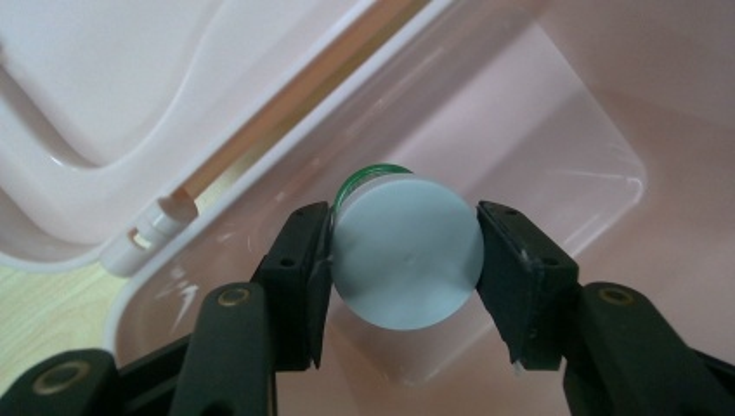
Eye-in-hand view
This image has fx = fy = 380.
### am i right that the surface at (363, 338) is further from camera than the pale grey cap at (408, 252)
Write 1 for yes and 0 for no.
1

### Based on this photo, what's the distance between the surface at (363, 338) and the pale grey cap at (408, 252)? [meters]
Around 0.153 m.

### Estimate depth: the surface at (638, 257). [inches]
Around 7.7 in.

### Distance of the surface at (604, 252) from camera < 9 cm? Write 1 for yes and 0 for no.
0

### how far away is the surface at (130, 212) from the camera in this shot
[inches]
Around 4.1 in.

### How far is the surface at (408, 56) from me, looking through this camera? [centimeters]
Around 19.7 cm.

